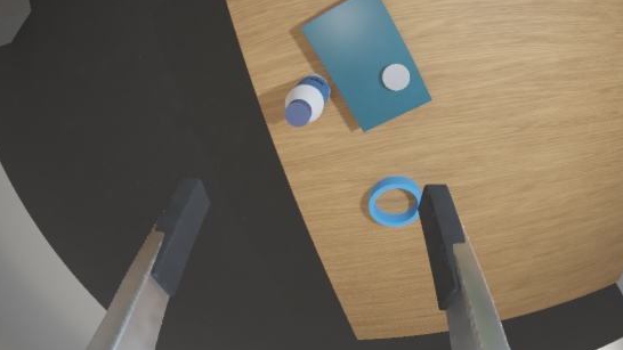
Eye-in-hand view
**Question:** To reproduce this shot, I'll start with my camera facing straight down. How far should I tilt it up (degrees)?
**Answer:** 34 degrees

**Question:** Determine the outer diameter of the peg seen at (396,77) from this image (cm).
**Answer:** 3.6cm

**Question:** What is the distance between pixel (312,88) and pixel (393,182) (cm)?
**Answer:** 20.9cm

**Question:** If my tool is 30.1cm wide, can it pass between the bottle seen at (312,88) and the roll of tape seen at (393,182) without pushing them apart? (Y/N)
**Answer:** N

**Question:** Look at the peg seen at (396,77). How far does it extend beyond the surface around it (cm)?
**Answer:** 0.8cm

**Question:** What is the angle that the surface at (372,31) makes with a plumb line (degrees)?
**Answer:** 90 degrees

